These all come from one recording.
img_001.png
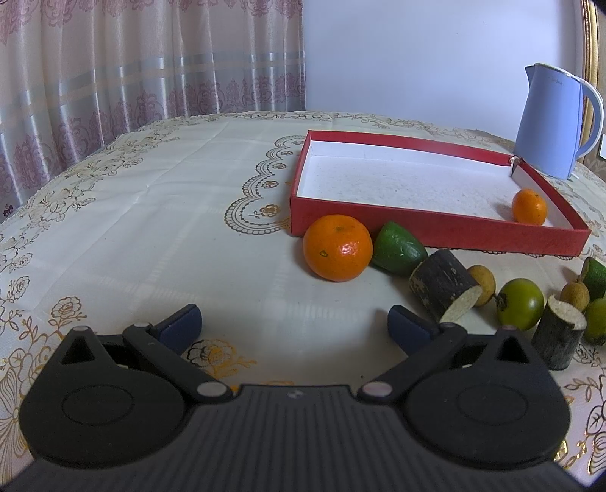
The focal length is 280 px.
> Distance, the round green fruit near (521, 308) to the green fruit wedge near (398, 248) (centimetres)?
Roughly 8.8 centimeters in a straight line.
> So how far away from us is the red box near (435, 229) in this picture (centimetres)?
Around 18.9 centimeters.
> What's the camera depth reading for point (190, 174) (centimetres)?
Its depth is about 31.9 centimeters.
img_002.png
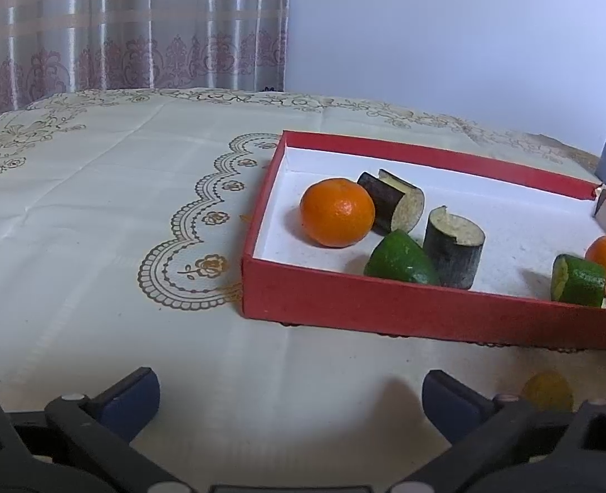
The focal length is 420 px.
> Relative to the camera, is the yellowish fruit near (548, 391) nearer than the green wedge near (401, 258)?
Yes.
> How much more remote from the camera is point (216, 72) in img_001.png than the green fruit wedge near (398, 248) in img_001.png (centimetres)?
By about 64.8 centimeters.
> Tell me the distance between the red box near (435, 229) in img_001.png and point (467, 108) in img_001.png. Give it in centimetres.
105.3 centimeters or so.
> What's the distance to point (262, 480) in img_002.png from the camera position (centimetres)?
Point (262, 480) in img_002.png sits about 12.2 centimeters away.
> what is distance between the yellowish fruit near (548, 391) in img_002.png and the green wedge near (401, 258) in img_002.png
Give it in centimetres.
9.0 centimeters
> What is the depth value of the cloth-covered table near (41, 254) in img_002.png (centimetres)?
Approximately 21.5 centimeters.
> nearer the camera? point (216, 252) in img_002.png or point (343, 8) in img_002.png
point (216, 252) in img_002.png
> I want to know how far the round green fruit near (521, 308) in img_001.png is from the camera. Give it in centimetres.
Maybe 12.0 centimeters.
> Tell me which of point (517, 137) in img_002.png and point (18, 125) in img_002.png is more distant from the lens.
That would be point (517, 137) in img_002.png.
